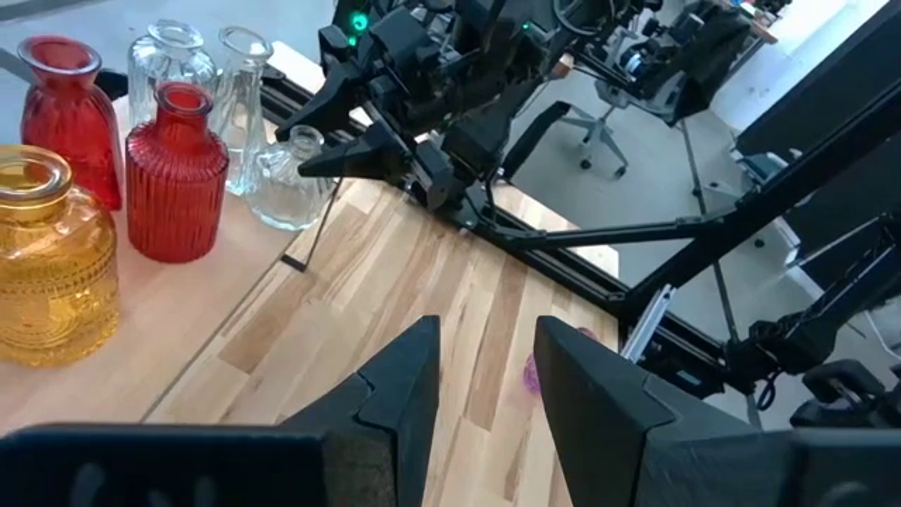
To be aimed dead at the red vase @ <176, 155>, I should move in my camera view up.
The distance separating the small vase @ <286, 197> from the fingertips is 34.4 cm.
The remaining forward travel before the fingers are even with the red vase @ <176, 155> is 19.1 cm.
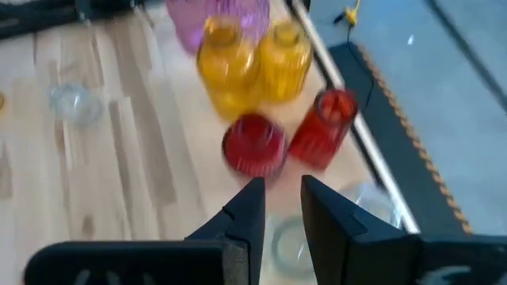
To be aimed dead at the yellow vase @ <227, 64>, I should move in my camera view up.
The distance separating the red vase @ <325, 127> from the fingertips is 12.7 cm.
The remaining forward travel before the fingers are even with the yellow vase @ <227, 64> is 15.1 cm.
